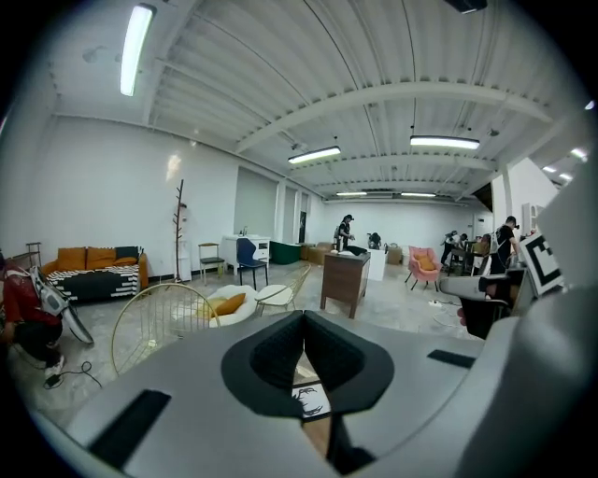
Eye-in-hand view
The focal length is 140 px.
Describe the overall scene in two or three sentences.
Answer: A wide fisheye view shows a large, bright room with white walls, a white ribbed ceiling and long ceiling lights. Assorted chairs, a sofa and other furniture are spread across a grey floor, and several people are standing or working around the room. The grey and black gripper fills the foreground.
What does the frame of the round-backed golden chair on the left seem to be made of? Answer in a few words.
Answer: Thin gold-coloured metal
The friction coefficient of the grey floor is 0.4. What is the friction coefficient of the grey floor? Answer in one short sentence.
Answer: The floor's friction coefficient is 0.4.
Is it the case that the surface at (326,231) lies farther from the camera than the surface at (187,280)? Write 1 for yes and 0 for no.
Answer: 1
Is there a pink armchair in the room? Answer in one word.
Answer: Yes
